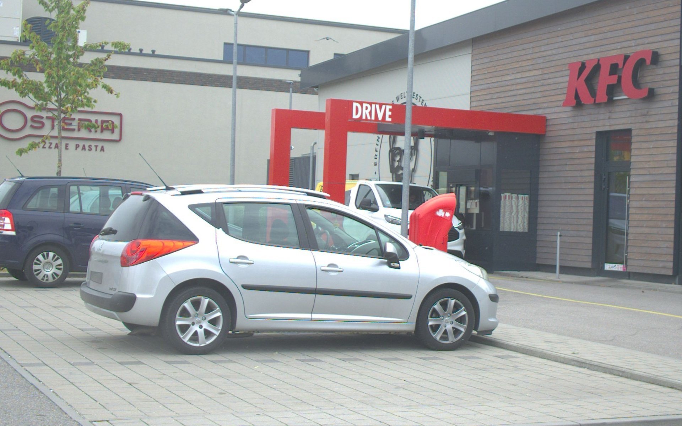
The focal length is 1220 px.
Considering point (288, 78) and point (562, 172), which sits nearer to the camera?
point (562, 172)

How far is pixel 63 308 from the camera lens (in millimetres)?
14768

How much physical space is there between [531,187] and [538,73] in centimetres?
259

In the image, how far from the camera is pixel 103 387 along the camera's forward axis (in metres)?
8.84

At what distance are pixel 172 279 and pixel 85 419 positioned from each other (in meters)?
3.08

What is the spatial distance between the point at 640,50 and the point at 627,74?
0.61m

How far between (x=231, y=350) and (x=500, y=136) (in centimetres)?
1641

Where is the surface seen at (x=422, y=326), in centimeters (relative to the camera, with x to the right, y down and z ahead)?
(80, 111, 1163)

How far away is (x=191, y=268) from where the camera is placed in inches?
418

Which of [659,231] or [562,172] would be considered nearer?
[659,231]

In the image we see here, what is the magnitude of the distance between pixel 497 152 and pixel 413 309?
51.3ft

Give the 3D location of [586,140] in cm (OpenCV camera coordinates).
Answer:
(522, -144, 2566)

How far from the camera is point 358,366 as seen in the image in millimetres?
10576

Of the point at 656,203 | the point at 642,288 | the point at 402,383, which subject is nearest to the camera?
the point at 402,383

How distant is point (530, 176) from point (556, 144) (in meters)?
1.07

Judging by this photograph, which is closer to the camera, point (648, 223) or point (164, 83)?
point (648, 223)

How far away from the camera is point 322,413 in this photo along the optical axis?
8199mm

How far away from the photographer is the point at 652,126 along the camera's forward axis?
23659mm

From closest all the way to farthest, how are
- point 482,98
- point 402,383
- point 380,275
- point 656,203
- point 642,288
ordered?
point 402,383 < point 380,275 < point 642,288 < point 656,203 < point 482,98

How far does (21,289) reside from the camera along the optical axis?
56.9ft

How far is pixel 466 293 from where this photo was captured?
1196cm

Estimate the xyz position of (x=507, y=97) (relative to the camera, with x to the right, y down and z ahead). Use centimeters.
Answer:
(399, -260, 2875)

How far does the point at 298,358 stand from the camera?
1100 centimetres
